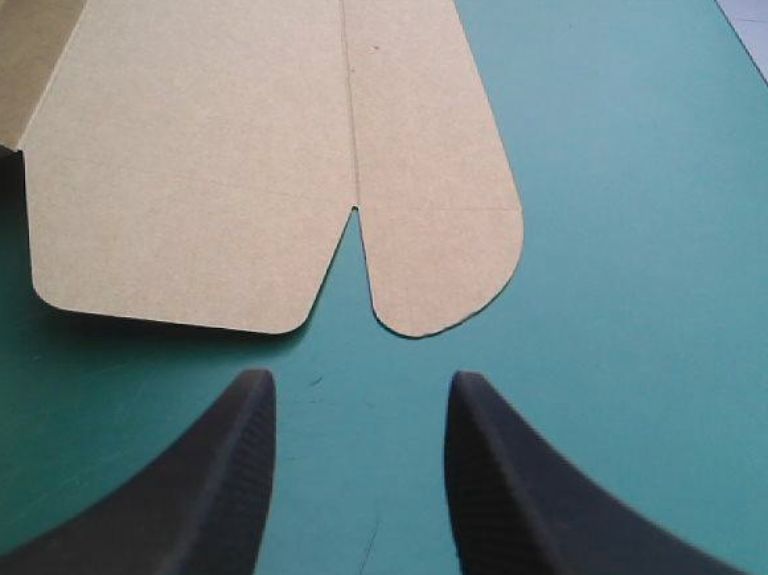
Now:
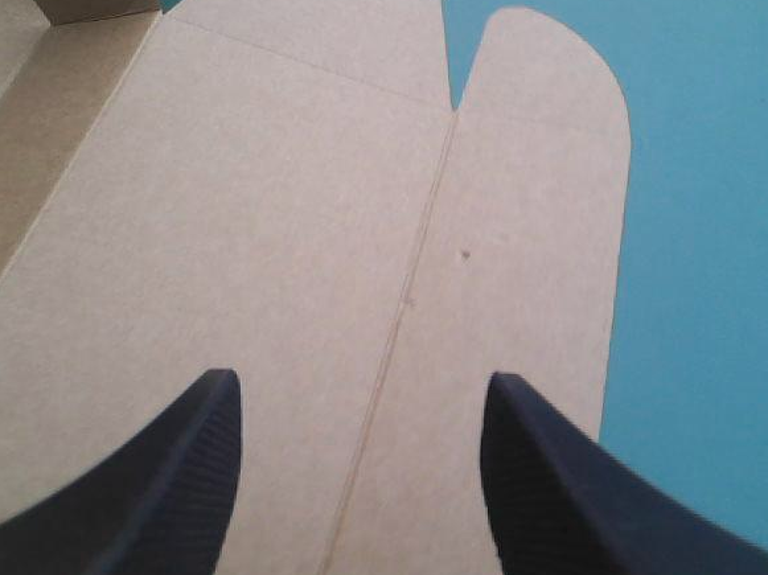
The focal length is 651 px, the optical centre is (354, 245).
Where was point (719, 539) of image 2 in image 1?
on the gripper
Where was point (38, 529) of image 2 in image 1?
on the gripper
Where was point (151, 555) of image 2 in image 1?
on the gripper
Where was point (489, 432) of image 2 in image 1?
on the gripper
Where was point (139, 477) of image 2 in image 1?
on the gripper
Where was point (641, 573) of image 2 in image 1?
on the gripper
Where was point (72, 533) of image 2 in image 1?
on the gripper
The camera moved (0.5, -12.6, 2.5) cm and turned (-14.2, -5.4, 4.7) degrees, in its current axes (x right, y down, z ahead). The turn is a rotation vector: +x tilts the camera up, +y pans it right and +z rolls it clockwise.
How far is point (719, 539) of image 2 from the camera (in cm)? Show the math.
In image 1: it moves with the camera, so can't triangulate
Estimated depth ≈ 7.1 cm
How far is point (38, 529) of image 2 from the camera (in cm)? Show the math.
In image 1: it moves with the camera, so can't triangulate
Estimated depth ≈ 7.0 cm
